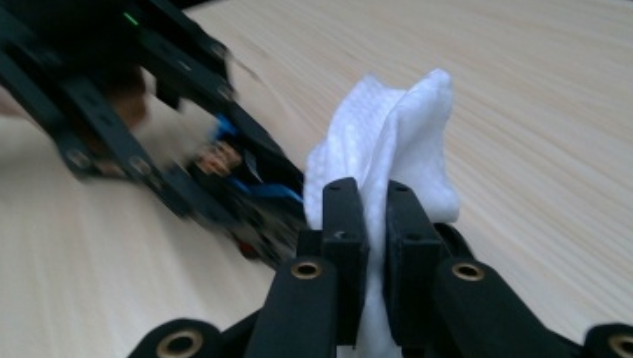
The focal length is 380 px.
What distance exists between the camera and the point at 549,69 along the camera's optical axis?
0.946ft

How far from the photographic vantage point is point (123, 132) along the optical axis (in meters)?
0.16

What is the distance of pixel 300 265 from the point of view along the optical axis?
7.1 cm

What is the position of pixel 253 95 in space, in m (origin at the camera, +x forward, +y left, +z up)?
(0.309, 0.051, 0.067)

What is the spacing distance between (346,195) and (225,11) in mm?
420

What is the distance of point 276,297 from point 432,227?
0.04 m

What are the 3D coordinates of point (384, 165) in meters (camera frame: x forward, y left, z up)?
(0.105, -0.019, 0.004)

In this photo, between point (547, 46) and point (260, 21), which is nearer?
point (547, 46)

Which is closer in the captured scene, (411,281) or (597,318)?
(411,281)

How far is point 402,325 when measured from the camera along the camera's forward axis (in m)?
0.08

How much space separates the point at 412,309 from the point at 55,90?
169 millimetres

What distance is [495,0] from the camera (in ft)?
1.26

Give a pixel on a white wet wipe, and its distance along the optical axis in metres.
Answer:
(393, 136), 0.113 metres

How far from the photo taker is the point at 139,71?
20.1 centimetres

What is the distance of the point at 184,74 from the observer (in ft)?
0.59

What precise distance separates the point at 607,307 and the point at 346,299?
149mm

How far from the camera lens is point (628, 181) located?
8.07 inches
